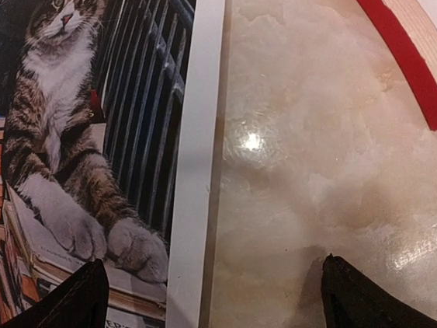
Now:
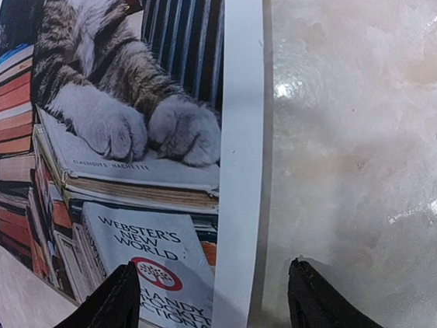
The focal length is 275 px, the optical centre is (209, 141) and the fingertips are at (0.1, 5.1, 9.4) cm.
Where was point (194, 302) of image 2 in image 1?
out of view
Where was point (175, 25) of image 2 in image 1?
[134, 149]
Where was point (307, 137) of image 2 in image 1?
[244, 268]
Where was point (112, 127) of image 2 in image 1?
[75, 230]
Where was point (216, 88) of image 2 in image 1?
[166, 222]
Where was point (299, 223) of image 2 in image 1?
out of view
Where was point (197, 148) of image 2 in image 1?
[149, 268]
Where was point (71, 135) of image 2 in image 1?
[38, 223]
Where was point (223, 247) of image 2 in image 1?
out of view
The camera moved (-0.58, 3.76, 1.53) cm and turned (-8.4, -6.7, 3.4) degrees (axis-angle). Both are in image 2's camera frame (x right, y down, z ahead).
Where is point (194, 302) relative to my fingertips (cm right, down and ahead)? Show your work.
Same point in image 1: out of view, so can't triangulate
Estimated depth ≈ 10.9 cm
Right of the camera ≈ -0.7 cm
Down from the camera ≈ 7.2 cm
Offset = (right, down, depth) - fingertips = (-0.7, 7.2, 10.9) - (0.1, 5.1, 9.4) = (-0.8, 2.1, 1.5) cm
If I closed now, would that point be between the fingertips? no
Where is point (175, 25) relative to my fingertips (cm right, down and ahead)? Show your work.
Same point in image 1: (134, 149)
Lens distortion: too large to triangulate
Estimated depth ≈ 11.4 cm
Right of the camera ≈ -1.5 cm
Down from the camera ≈ -5.2 cm
Offset = (right, down, depth) - fingertips = (-1.5, -5.2, 11.4) - (0.1, 5.1, 9.4) = (-1.6, -10.3, 2.0) cm
If I closed now, would that point be between the fingertips? no
